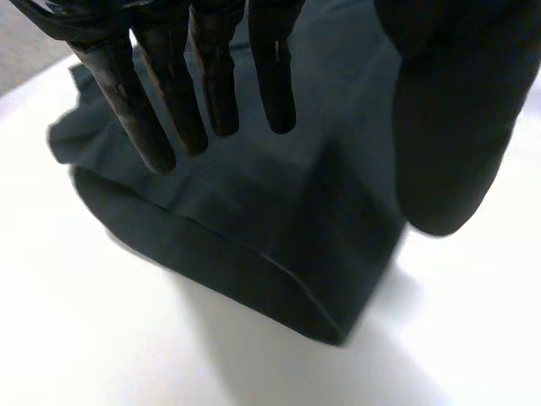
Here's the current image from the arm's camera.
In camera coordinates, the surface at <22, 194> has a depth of 0.380 meters.
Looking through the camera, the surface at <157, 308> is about 0.303 meters away.
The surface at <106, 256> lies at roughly 0.337 meters from the camera.
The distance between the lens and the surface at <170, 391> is 0.265 meters.
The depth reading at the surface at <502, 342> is 0.273 meters.
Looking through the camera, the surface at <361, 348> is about 0.279 meters away.
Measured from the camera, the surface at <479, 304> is 0.292 meters away.
